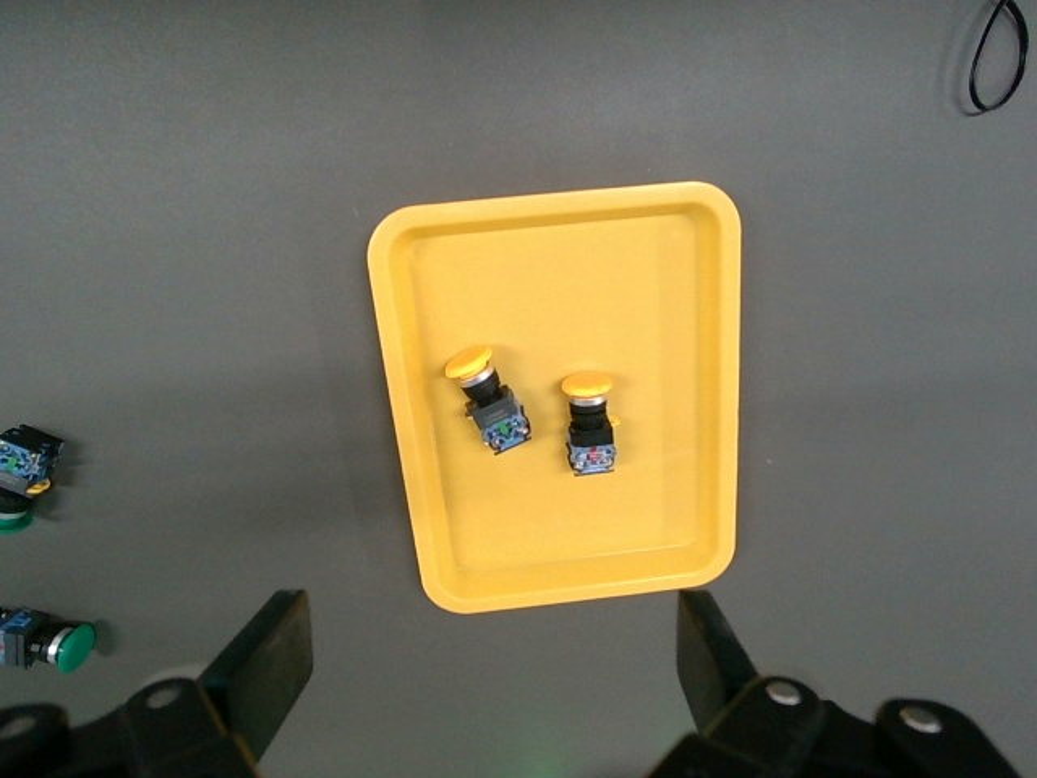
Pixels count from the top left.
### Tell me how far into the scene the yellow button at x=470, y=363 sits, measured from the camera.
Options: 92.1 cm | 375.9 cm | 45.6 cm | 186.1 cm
45.6 cm

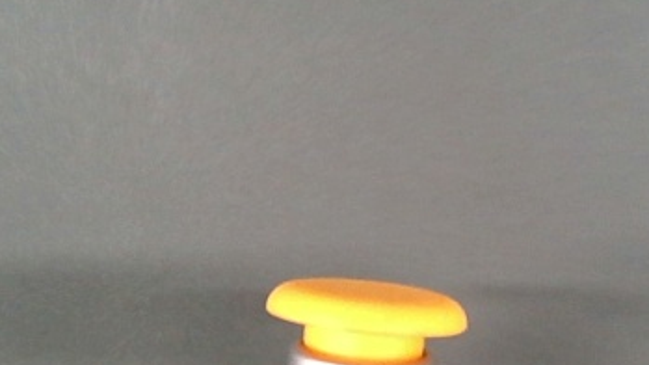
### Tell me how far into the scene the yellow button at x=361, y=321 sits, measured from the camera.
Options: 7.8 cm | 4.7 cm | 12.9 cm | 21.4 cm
12.9 cm

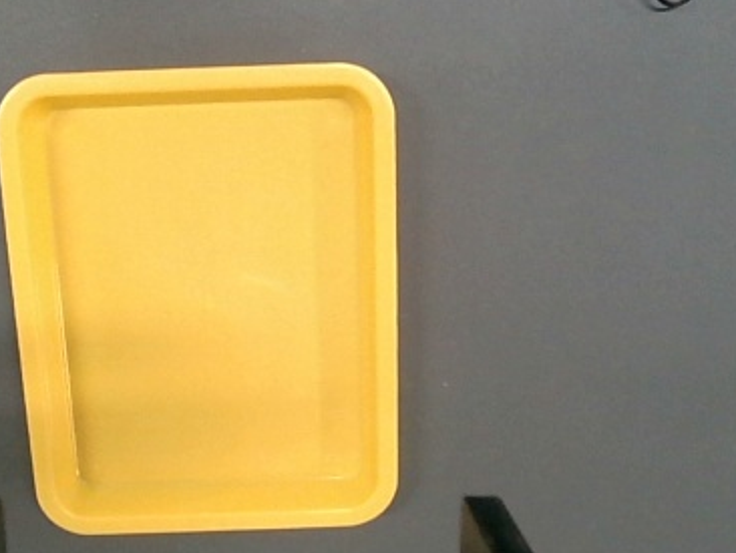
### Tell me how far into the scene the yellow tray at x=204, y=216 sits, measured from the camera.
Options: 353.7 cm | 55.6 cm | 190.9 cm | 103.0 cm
55.6 cm

